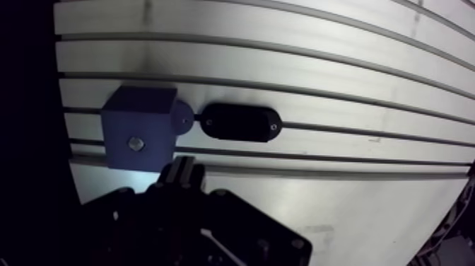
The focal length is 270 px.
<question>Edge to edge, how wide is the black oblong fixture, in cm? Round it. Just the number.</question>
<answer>4</answer>
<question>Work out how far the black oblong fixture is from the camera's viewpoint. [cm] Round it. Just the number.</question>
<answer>33</answer>
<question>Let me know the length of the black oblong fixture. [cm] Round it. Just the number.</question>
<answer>10</answer>
